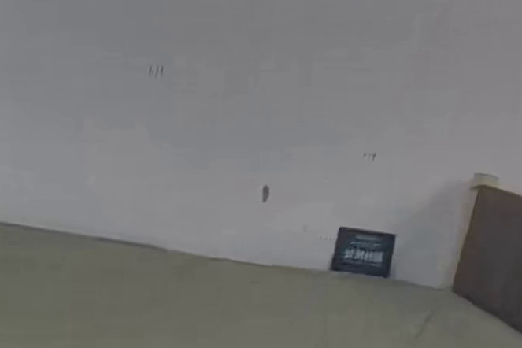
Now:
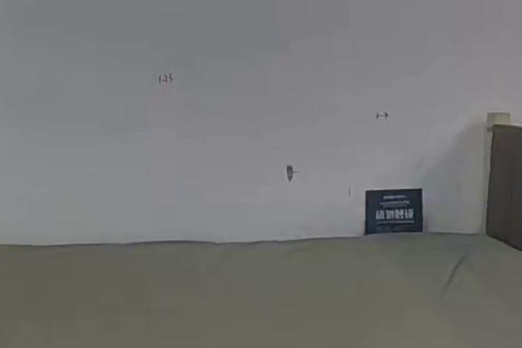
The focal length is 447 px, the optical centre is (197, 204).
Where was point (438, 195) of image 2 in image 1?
[411, 244]
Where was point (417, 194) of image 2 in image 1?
[390, 240]
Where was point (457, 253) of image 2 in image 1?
[426, 306]
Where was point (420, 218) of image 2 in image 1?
[388, 264]
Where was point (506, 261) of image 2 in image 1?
[475, 322]
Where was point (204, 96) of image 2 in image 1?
[193, 98]
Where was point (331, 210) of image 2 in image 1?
[298, 240]
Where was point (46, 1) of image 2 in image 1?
out of view
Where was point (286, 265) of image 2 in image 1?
[249, 289]
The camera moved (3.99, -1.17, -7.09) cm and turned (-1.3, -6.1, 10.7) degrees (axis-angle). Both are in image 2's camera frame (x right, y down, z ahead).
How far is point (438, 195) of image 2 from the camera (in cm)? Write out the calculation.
Same point in image 1: (411, 244)
Lens distortion: too large to triangulate
Estimated depth ≈ 122.0 cm
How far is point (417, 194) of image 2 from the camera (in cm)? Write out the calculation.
Same point in image 1: (390, 240)
Lens distortion: too large to triangulate
Estimated depth ≈ 122.7 cm
